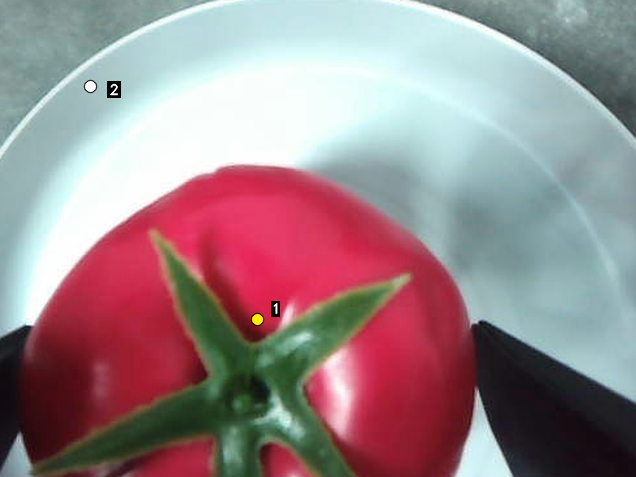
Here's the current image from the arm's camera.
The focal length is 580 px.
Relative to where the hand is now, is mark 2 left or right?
left
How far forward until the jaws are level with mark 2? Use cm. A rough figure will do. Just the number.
5
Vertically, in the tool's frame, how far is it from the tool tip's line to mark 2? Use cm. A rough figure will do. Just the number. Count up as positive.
4
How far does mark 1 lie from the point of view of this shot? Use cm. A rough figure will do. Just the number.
8
